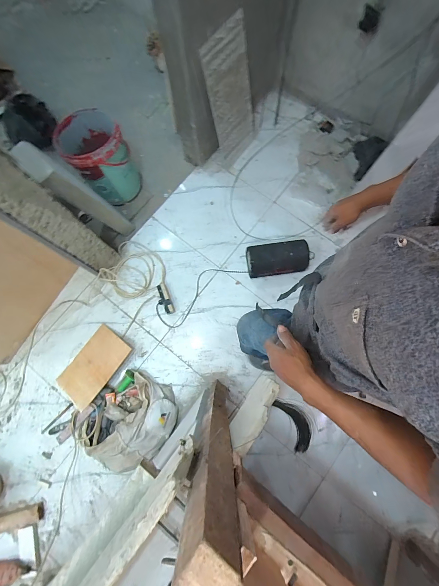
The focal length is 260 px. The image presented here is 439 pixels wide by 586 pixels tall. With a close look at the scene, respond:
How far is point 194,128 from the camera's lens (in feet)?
4.042

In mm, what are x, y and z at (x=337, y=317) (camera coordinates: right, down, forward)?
(154, 31, 340)

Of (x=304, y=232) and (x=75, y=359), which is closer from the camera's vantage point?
(x=75, y=359)

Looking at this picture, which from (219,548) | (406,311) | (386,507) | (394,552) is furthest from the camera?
(386,507)

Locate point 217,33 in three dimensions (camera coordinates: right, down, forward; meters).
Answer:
(-0.009, -0.964, 0.970)

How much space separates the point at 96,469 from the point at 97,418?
241mm

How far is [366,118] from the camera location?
1.341 meters

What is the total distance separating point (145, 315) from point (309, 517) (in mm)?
1157

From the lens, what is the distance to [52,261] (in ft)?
3.941

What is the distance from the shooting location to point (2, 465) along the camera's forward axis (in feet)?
3.906

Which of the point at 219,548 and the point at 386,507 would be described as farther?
the point at 386,507

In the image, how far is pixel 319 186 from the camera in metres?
1.461

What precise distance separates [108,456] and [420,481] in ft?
3.911

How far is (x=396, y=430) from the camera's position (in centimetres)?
34.4

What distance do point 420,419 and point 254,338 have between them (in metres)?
0.518

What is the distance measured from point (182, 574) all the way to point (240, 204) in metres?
1.439

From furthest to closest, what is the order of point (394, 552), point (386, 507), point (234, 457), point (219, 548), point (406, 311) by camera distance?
point (386, 507) → point (394, 552) → point (234, 457) → point (219, 548) → point (406, 311)

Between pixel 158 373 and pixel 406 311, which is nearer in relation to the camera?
pixel 406 311

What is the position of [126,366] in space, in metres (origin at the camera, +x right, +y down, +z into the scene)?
(-0.455, 0.360, 1.274)

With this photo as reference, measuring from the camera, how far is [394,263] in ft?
0.757

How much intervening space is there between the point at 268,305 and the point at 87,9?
6.841 ft

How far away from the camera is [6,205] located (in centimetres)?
75.3

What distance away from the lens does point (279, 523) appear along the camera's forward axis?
0.386 m
